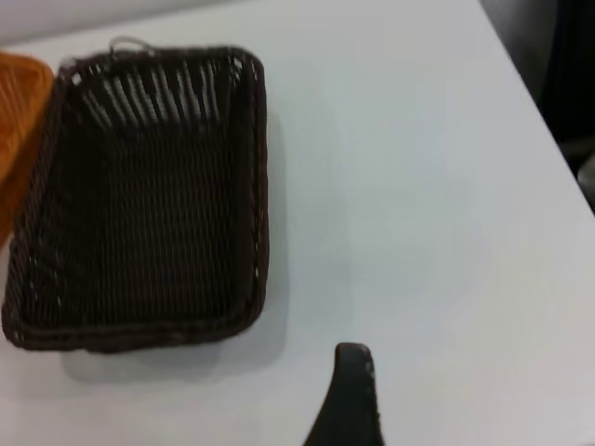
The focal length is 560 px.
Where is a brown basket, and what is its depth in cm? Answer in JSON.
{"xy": [139, 248], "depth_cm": 55.1}
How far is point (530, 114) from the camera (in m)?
0.589
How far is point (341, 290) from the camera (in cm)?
51.8
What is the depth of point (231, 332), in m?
0.422
